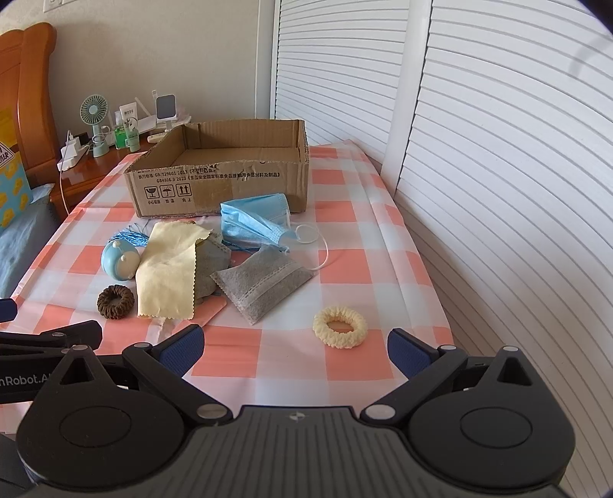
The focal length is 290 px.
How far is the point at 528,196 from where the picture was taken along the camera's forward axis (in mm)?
261

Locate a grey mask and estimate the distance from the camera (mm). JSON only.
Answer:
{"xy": [263, 284], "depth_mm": 270}

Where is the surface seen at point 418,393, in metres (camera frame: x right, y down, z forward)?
(0.033, 0.036, 0.068)

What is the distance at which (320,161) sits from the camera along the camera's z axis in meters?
0.52

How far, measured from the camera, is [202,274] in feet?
0.89

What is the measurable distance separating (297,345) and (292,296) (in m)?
0.06

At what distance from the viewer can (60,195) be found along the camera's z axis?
555 millimetres

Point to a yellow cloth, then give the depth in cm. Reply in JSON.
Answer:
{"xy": [171, 270], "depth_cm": 26.0}

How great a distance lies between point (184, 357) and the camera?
4.60 inches

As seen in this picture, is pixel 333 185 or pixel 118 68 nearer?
pixel 333 185

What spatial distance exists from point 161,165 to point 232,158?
5.30 inches

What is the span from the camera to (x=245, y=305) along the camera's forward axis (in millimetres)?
262

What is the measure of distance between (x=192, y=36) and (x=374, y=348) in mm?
1121

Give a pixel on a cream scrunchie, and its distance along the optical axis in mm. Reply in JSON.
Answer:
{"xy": [339, 326], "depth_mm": 249}

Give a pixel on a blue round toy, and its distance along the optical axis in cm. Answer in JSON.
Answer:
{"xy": [119, 261], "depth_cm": 25.8}

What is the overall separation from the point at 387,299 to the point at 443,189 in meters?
0.23

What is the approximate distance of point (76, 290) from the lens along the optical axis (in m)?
0.27

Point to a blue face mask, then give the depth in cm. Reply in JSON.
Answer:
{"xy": [255, 222], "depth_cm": 28.6}

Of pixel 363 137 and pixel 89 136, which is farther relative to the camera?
pixel 89 136

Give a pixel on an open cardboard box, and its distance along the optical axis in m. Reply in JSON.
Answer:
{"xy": [222, 180], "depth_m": 0.340}

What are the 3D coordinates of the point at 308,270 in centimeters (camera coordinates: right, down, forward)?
(1.0, 0.8, 30.2)

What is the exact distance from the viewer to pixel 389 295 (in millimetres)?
284

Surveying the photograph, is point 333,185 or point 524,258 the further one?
point 333,185
